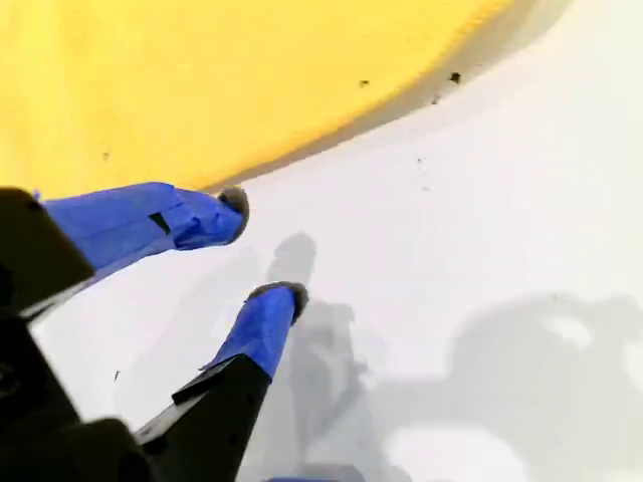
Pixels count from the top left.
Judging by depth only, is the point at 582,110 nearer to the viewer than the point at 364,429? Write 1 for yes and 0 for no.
1
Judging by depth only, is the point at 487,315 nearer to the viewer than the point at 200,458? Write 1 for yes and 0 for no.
0
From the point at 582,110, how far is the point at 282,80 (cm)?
9.3
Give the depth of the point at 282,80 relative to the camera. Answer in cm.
15.7
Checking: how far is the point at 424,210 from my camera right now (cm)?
14.0
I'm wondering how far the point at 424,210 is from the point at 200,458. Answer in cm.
9.3
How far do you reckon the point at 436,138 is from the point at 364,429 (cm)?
9.6
